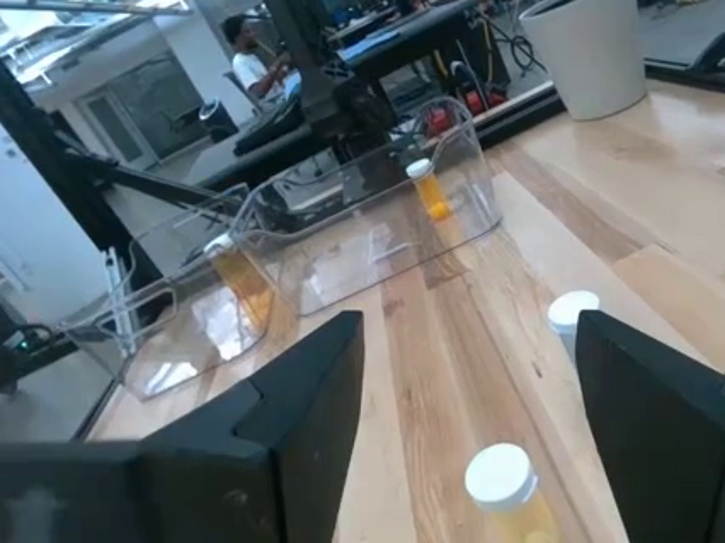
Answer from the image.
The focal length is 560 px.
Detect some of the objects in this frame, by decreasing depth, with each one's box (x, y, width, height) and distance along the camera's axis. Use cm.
- yellow bottle with white cap: [204, 233, 70, 104]; 59.8 cm
- clear plastic bin: [65, 186, 211, 214]; 56.9 cm
- clear plastic bin: [231, 99, 269, 216]; 55.5 cm
- yellow bottle with white cap: [465, 443, 95, 100]; 21.7 cm

